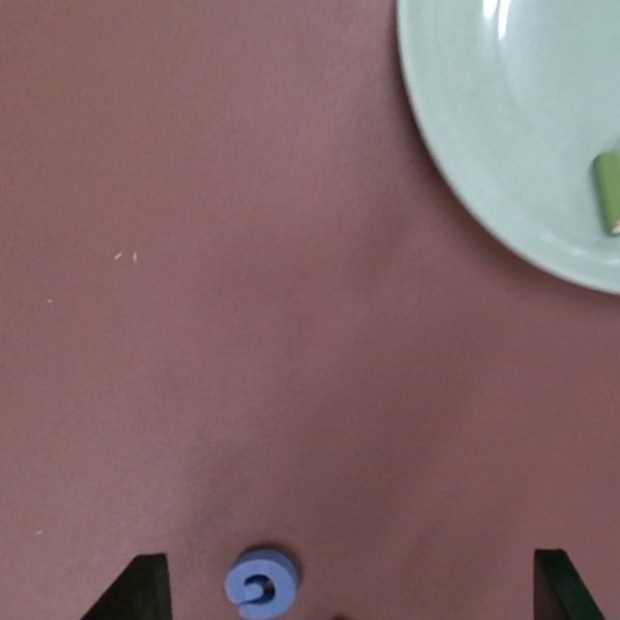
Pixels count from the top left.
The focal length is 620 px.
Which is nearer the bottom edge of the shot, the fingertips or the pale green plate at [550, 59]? the fingertips
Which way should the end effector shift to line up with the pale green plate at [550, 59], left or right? right
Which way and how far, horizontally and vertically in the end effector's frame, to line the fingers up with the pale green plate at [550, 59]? right 7.2cm, up 15.6cm
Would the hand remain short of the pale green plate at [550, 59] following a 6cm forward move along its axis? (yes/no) yes
